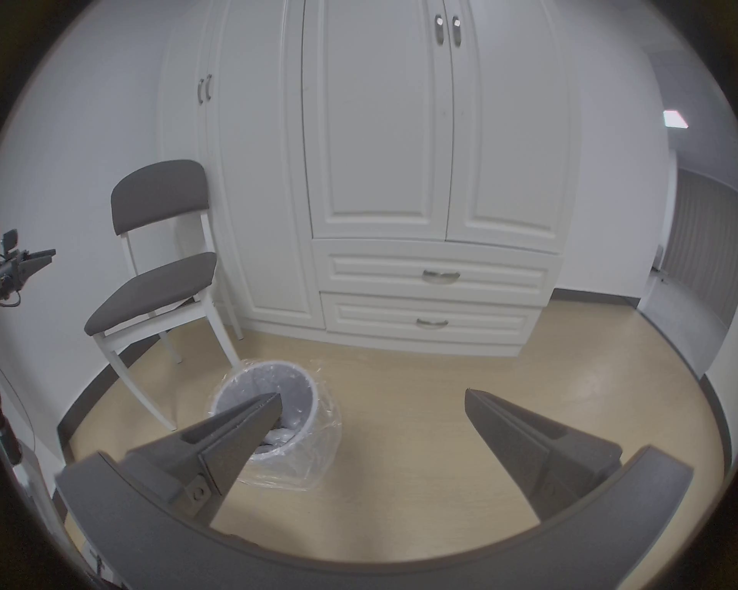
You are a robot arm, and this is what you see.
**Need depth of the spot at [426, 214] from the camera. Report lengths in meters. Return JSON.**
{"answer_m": 0.509}

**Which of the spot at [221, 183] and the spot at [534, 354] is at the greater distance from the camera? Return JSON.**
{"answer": "spot at [534, 354]"}

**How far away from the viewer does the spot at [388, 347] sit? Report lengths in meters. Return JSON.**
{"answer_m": 0.781}

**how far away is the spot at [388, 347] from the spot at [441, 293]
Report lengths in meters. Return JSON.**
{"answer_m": 0.315}

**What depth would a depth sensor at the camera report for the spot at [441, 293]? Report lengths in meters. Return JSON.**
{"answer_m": 0.600}

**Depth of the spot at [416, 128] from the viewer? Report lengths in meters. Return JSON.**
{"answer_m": 0.402}

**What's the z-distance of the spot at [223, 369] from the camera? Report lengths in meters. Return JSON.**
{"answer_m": 0.677}

